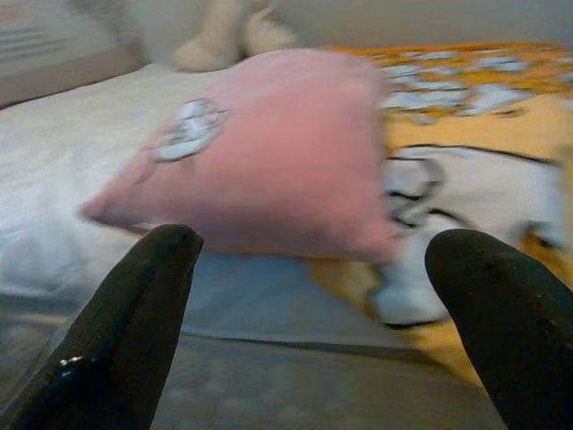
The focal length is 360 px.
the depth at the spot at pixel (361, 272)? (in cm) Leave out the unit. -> 31.4
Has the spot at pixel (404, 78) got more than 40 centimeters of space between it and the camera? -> Yes.
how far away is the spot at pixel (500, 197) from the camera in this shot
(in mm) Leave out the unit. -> 288
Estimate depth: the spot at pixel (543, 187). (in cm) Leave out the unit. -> 27.3
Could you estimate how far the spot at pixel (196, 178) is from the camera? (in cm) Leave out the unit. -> 29.2
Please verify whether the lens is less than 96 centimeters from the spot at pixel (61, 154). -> Yes.
